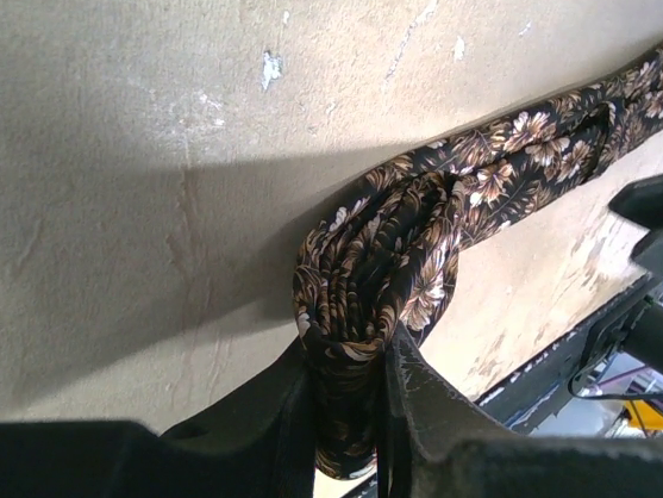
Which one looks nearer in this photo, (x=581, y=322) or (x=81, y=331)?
(x=81, y=331)

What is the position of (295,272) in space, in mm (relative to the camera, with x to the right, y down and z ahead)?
(-9, 6, 143)

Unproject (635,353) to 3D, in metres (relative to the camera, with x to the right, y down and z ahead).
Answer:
(0.317, 0.109, 0.502)

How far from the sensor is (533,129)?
7.94 inches

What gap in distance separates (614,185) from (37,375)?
32.9 centimetres

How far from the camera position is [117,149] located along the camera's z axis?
11.1 cm

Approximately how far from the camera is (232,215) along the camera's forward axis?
138 mm

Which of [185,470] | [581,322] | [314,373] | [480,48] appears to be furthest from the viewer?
[581,322]

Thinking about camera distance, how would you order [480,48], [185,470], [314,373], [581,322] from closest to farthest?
1. [185,470]
2. [314,373]
3. [480,48]
4. [581,322]

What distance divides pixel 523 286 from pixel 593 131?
107 millimetres

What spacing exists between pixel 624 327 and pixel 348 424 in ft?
1.572

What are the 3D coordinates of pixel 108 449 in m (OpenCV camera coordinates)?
(-0.014, 0.013, 0.034)

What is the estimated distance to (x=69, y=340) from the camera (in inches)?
4.96

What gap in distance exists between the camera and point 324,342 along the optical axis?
121 mm

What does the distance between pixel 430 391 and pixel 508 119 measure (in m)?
0.137

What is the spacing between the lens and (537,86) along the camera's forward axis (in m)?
0.202

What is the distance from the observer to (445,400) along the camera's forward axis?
0.287ft

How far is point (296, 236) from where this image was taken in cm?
15.6

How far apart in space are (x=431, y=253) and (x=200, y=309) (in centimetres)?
6.9

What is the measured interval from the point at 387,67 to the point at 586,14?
0.369 ft

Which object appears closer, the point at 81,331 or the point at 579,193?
the point at 81,331

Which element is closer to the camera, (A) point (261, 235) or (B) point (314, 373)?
(B) point (314, 373)

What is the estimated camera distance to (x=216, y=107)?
120mm
